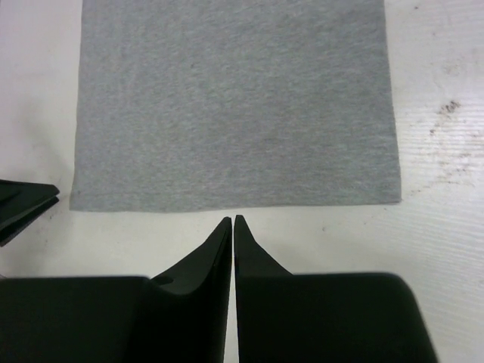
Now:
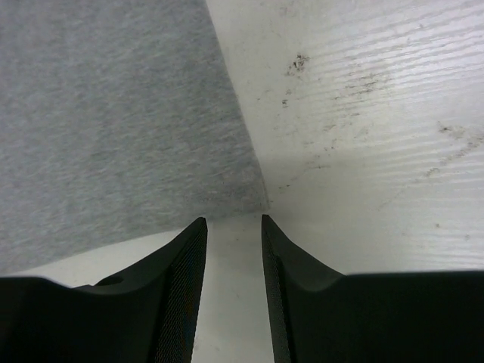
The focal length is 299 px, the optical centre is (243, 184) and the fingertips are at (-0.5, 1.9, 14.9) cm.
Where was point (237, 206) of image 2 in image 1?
[376, 196]
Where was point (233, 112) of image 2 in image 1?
[390, 130]
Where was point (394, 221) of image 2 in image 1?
out of view
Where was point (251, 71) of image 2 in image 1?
[411, 106]
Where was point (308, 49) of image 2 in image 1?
[460, 99]
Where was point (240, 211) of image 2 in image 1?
[378, 200]
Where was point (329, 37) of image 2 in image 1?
[480, 93]
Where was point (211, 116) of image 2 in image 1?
[371, 129]
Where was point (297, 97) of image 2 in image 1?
[443, 129]
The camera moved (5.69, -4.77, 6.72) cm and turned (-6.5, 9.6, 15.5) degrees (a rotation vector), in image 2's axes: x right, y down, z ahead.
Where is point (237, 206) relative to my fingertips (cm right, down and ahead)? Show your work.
Same point in image 1: (376, 196)
Lens distortion: small
With the camera's turn undone = (376, 196) rotated by (6.5, -9.6, -15.5) degrees = (315, 135)
Disparity in x = 315 − 237 = 78 px
Pixels from centre = 315 − 243 = 72 px
Depth = (focal length × move right − pixels from centre × move ahead) / disparity = (299 × 5.69 − 72 × 6.72) / 78 = (1701.31 − 483.84) / 78 = 1217.47 / 78 = 15.6 cm
Right of the camera = (x − centre x) × depth / focal length = (237 − 243) × 15.6 / 299 = -0.3 cm
Down from the camera = (y − centre y) × depth / focal length = (206 − 184) × 15.6 / 299 = 1.1 cm
Offset = (right, down, depth) − fingertips = (-0.3, 1.1, 15.6) − (-0.5, 1.9, 14.9) = (0.2, -0.8, 0.7) cm
Between the fingers? maybe
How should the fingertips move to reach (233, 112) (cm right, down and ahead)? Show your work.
Same point in image 1: (390, 130)
Lens distortion: small
With the camera's turn undone = (390, 130) rotated by (6.5, -9.6, -15.5) degrees = (313, 69)
Disparity in x = 313 − 233 = 80 px
Pixels from centre = 313 − 243 = 70 px
Depth = (focal length × move right − pixels from centre × move ahead) / disparity = (299 × 5.69 − 70 × 6.72) / 80 = (1701.31 − 470.4) / 80 = 1230.91 / 80 = 15.4 cm
Right of the camera = (x − centre x) × depth / focal length = (233 − 243) × 15.4 / 299 = -0.5 cm
Down from the camera = (y − centre y) × depth / focal length = (112 − 184) × 15.4 / 299 = -3.7 cm
Offset = (right, down, depth) − fingertips = (-0.5, -3.7, 15.4) − (-0.5, 1.9, 14.9) = (0.0, -5.6, 0.5) cm
Between the fingers? no
